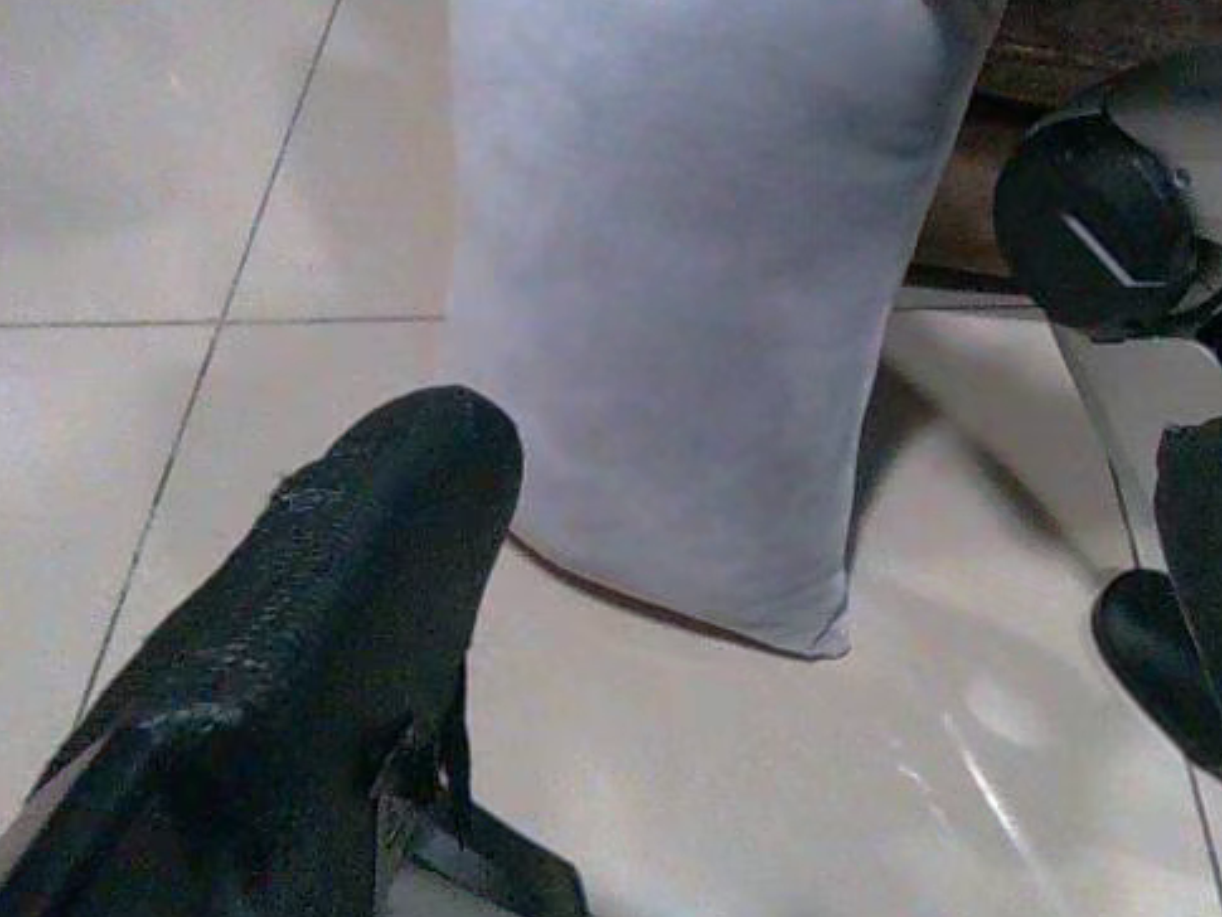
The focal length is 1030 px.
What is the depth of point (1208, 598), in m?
0.091
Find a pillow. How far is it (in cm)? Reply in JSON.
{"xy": [684, 142], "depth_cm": 39.1}
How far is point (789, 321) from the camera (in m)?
0.432
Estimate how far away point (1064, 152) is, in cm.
36.8
